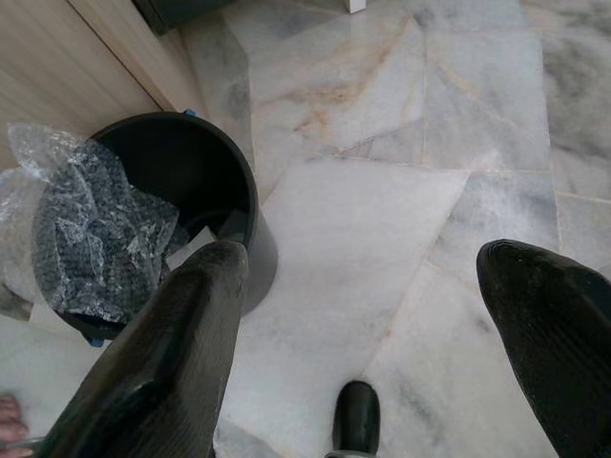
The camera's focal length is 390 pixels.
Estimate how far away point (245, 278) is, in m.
0.100
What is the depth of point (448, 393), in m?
0.624
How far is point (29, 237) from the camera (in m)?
0.455
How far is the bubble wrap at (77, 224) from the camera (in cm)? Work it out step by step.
Real span ≈ 20.7 cm
Edge pixels: (53, 308), (101, 146)
Span in the image = sqrt((101 - 53)^2 + (308 - 146)^2) = 169 px
Distance = focal length * real span / span in the image = 390 * 20.7 / 169 = 47.8 cm
